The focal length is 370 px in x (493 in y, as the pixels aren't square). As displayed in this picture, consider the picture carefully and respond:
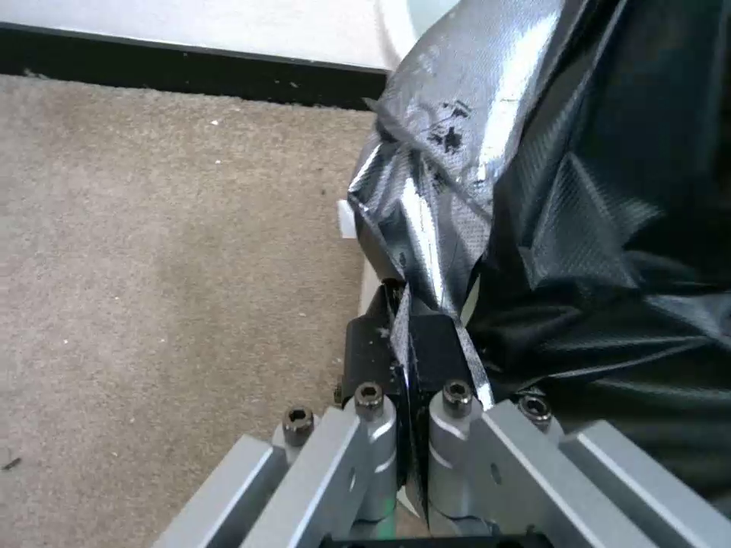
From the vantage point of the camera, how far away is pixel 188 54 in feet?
1.882

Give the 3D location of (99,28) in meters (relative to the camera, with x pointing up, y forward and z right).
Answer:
(0.281, 0.548, -0.394)

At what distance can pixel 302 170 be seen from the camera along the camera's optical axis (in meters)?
0.541

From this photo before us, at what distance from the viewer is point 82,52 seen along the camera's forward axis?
0.560 metres

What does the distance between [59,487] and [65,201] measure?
26.4 cm

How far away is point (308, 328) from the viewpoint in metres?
0.429

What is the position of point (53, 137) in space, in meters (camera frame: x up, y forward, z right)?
(0.141, 0.485, -0.409)

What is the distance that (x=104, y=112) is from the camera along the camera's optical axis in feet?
1.695

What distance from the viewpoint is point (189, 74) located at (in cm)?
59.2

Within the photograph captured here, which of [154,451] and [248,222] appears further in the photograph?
[248,222]

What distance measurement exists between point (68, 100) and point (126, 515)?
17.60 inches

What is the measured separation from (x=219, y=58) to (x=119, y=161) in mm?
198

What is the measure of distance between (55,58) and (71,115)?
0.121m

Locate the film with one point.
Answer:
(488, 191)

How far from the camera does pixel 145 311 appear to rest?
0.411m

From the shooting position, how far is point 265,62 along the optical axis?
59.1cm

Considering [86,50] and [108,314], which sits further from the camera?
[86,50]

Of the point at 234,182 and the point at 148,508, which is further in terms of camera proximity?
the point at 234,182
